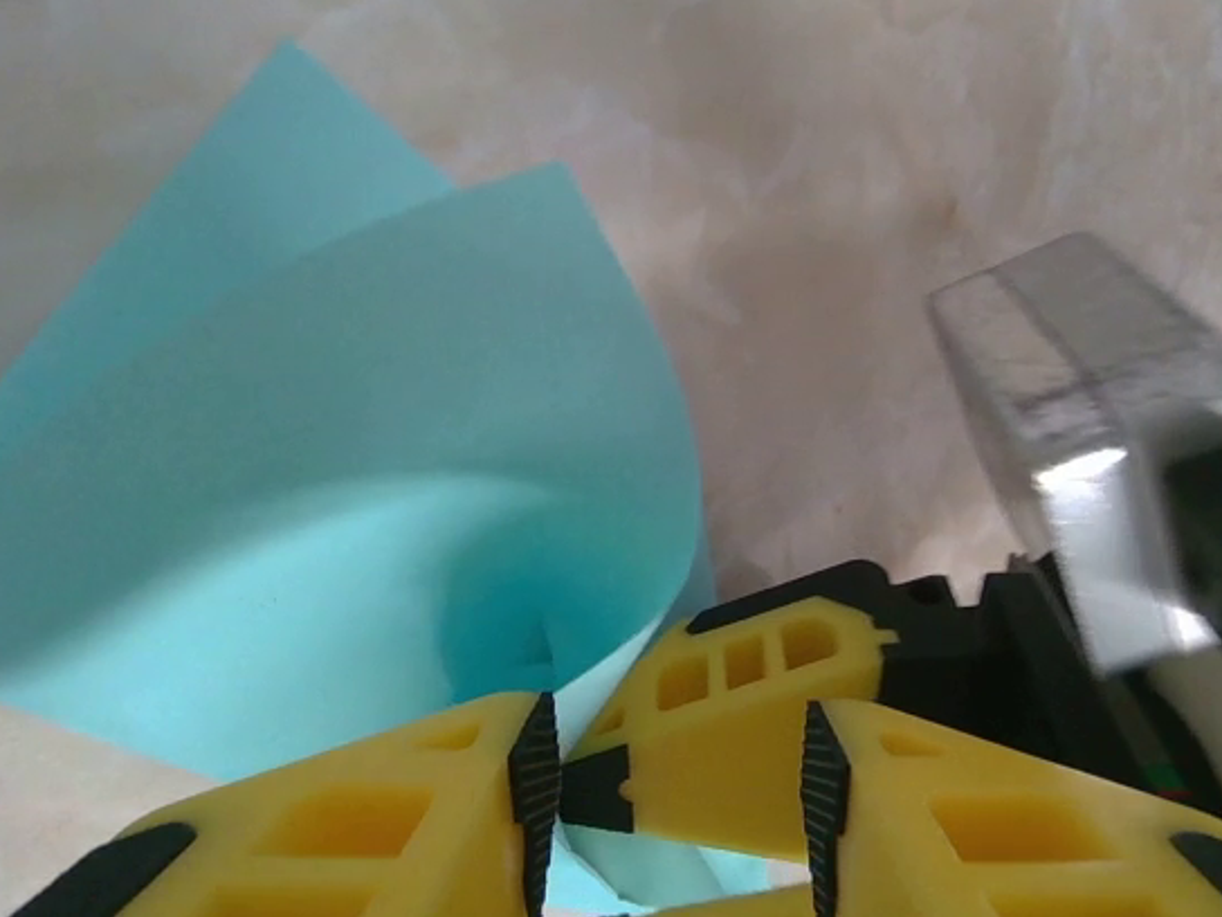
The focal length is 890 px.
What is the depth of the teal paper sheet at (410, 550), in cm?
13.6
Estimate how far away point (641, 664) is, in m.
0.166
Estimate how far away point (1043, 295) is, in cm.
10.7
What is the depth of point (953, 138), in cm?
23.3
